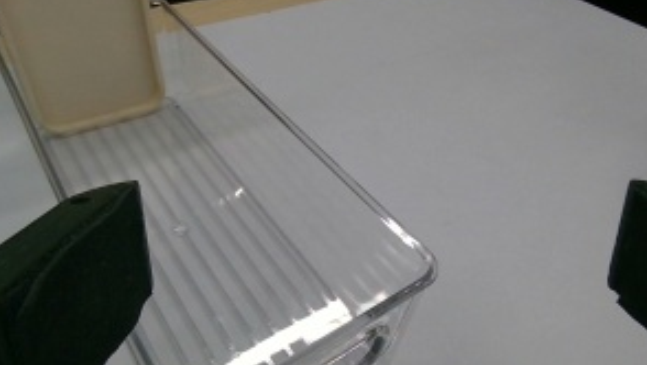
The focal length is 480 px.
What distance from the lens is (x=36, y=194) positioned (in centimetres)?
27.3

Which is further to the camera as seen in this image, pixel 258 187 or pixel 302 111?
pixel 302 111

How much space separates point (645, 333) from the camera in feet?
0.776

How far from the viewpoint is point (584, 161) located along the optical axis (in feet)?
1.135

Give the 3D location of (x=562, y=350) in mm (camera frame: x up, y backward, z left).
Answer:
(-83, -225, -117)

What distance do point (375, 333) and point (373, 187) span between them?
0.150 meters

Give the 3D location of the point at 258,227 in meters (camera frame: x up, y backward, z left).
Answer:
(-0.025, -0.268, 0.036)

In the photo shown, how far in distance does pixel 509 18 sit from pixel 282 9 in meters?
0.256

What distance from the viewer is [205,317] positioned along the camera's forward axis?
0.733ft

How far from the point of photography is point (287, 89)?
0.380m

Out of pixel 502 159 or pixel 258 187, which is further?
pixel 502 159

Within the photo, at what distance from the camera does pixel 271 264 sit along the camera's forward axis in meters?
0.250

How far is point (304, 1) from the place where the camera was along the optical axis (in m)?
0.564

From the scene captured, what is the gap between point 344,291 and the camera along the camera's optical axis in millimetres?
241

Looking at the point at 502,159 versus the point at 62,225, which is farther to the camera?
the point at 502,159

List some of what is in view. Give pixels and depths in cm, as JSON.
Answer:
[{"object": "beige slab", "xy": [69, 34], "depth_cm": 28.7}]

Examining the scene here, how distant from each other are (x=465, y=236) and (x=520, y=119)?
0.499 ft

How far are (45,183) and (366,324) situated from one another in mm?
220
